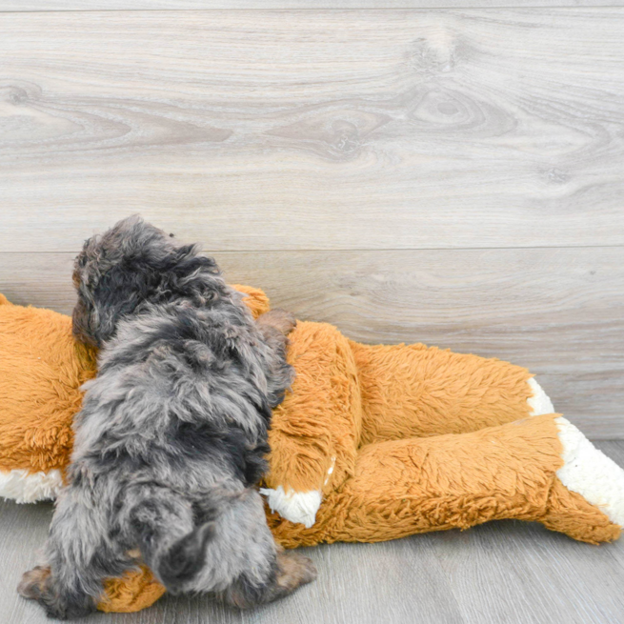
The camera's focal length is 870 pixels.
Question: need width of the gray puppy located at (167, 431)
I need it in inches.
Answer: 5.7

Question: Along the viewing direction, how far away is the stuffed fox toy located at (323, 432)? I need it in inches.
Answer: 28.5

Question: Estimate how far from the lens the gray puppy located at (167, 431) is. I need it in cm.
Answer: 65.2

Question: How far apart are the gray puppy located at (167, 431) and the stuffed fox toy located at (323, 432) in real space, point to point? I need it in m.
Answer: 0.147

